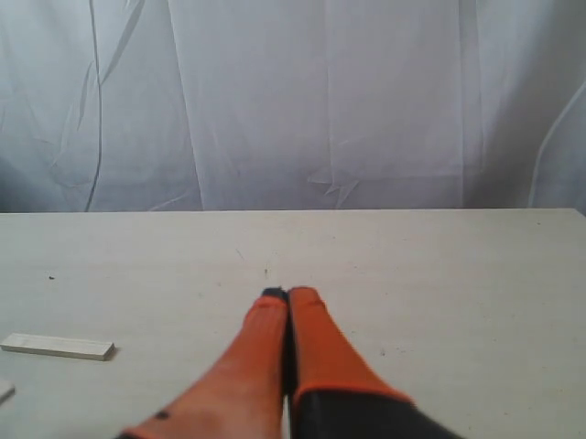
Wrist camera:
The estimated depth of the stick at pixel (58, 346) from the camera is 0.445 metres.
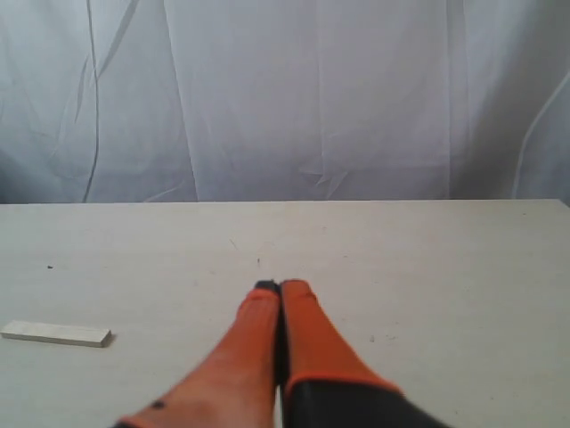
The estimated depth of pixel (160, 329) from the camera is 0.454 metres.
